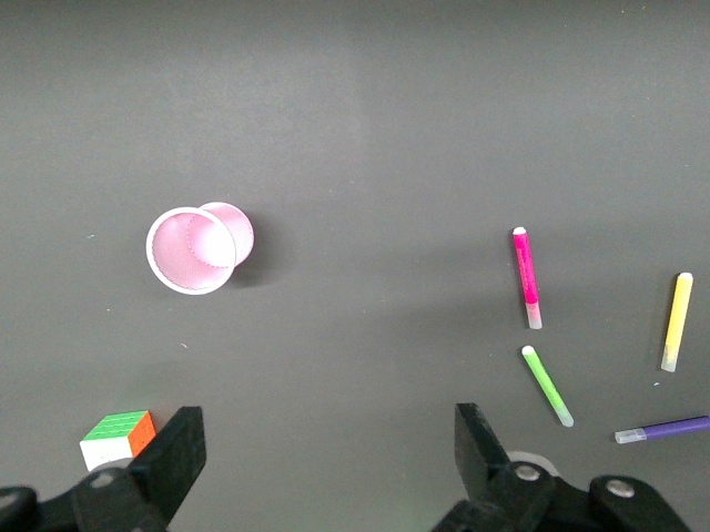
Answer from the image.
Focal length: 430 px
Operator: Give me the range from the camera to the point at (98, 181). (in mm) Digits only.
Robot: 508
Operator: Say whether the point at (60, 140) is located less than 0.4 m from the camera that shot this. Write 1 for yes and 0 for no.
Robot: 0
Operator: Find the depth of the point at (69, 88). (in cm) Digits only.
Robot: 48.2
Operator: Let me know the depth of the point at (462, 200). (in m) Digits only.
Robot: 0.512
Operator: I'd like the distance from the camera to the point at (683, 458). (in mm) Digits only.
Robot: 597
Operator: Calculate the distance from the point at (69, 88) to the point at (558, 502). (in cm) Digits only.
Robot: 59.5
